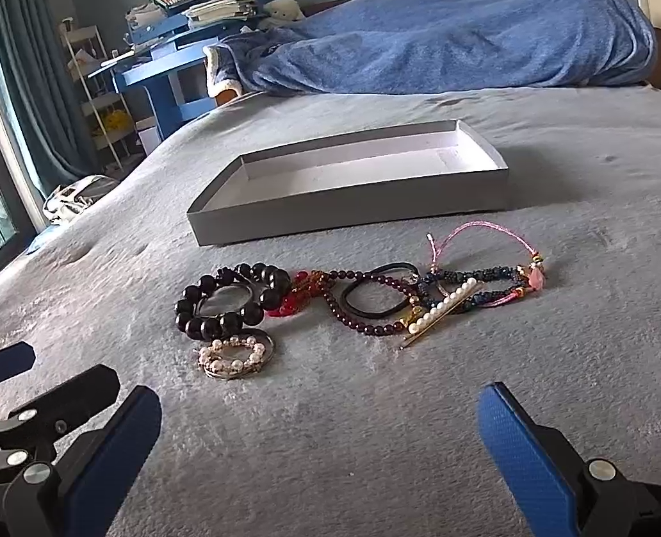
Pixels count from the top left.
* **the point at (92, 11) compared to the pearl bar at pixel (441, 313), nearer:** The pearl bar at pixel (441, 313).
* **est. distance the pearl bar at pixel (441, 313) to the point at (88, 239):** 17.9 in.
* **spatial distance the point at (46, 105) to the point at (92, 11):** 29.0 in.
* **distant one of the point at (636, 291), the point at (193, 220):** The point at (193, 220).
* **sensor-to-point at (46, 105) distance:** 60.4 in.
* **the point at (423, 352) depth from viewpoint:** 8.0 in.
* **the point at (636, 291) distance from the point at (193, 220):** 14.2 in.
